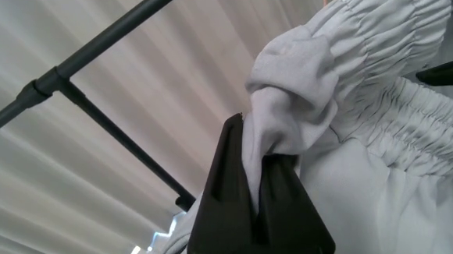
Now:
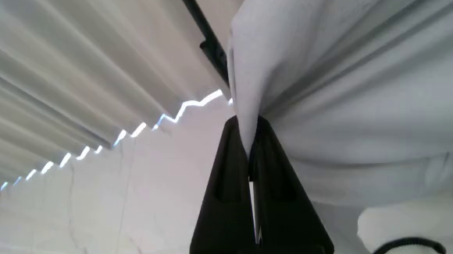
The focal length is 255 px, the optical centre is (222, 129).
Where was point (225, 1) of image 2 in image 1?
[197, 130]
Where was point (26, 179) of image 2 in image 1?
out of view
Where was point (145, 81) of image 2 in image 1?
[135, 206]
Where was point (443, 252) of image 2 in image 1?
out of view
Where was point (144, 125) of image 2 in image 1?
[137, 249]
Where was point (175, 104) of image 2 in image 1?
[166, 219]
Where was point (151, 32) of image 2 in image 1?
[137, 164]
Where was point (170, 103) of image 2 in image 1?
[161, 222]
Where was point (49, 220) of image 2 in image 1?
out of view
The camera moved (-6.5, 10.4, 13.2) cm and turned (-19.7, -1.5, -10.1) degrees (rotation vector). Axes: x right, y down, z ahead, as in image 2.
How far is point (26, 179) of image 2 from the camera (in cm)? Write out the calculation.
In image 1: out of view, so can't triangulate
Depth by eye ≈ 200.6 cm
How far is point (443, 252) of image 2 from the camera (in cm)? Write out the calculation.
In image 1: out of view, so can't triangulate
Depth by eye ≈ 75.7 cm
